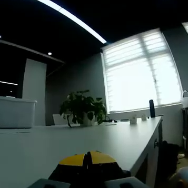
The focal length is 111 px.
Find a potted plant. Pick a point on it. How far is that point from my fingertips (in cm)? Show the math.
Where the fingertips would meet: pixel (85, 138), depth: about 12.4 cm
Potted plant: pixel (83, 109), depth: about 90.9 cm
Forward = object depth - fingertip depth = 90.9 - 12.4 = 78.5 cm
Right of the fingertips: about -3.1 cm
Down from the fingertips: about 5.6 cm
Straight-line distance = sqrt(forward^2 + right^2 + down^2) = sqrt(78.5^2 + (-3.1)^2 + 5.6^2) = 78.8 cm
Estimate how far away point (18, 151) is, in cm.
20.7
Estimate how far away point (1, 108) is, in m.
0.644
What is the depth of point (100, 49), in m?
2.760
